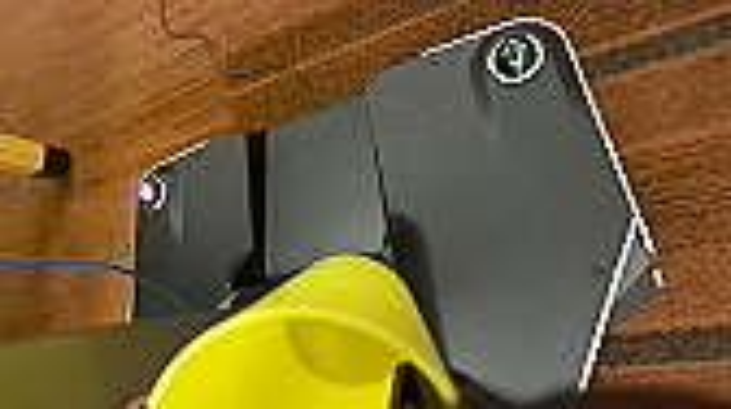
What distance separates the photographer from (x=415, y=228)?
43.4 centimetres

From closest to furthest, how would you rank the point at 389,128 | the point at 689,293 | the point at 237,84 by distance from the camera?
1. the point at 389,128
2. the point at 689,293
3. the point at 237,84

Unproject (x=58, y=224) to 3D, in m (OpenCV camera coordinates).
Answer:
(-0.865, 0.056, 1.110)

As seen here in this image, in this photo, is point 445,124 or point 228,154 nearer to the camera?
point 445,124

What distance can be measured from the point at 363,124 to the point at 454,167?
0.476ft

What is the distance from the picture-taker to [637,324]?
57.2cm

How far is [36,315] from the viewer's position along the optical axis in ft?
3.628

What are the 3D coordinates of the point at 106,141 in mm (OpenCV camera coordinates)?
(-705, -173, 1074)

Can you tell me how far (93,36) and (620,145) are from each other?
4.530 feet

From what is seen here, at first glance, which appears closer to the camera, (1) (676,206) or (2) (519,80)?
(2) (519,80)

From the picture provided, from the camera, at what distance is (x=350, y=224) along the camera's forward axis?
501mm

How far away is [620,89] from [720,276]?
301 millimetres

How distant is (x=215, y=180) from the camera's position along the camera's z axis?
576 mm

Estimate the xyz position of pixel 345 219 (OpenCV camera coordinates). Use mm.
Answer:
(-24, 20, 506)

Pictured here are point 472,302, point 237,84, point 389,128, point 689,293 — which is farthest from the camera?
point 237,84

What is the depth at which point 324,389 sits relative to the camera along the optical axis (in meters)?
0.166

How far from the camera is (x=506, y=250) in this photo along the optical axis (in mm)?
395

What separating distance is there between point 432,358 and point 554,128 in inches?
13.95

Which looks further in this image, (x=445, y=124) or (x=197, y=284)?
(x=197, y=284)

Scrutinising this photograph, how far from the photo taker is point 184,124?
3.176 ft

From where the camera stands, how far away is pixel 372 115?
0.485m

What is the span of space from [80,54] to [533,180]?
1355mm

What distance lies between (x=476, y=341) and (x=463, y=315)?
0.089 ft
